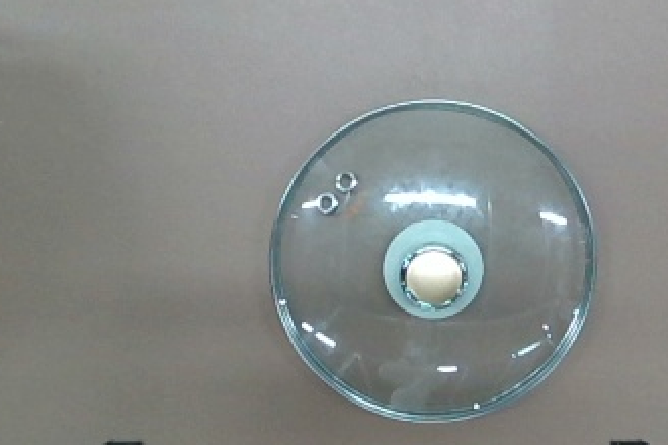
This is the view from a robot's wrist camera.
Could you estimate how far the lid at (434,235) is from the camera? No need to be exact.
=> The lid at (434,235) sits about 23 inches away.
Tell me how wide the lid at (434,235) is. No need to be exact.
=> Around 9 inches, I'd say.
